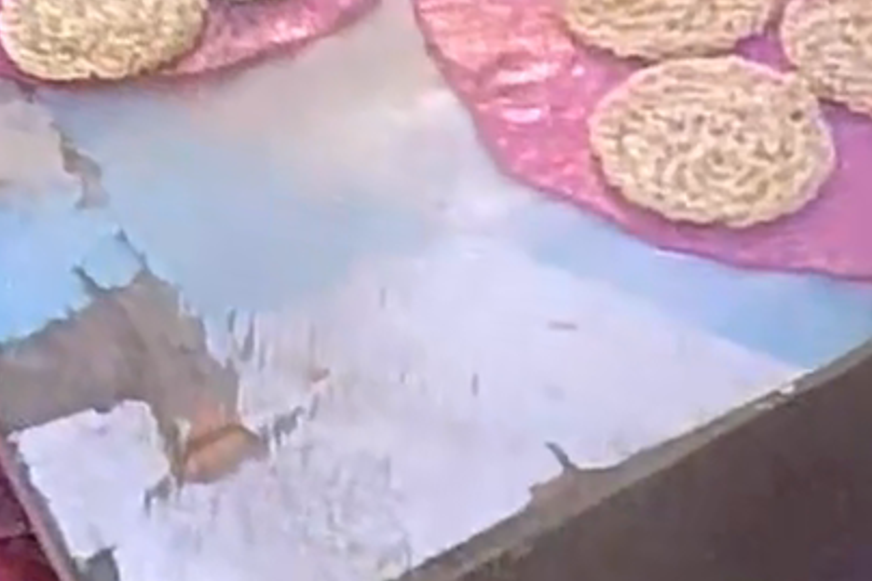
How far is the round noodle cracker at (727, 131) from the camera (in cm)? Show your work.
Edges: (588, 141), (833, 141)
Actual size ≈ 8.6 cm
Size in the image = 833 - 588 = 245 px
Focal length ≈ 1520 px
Distance from the camera = focal length × actual size / size in the image = 1520 × 8.6 / 245 = 53.4 cm
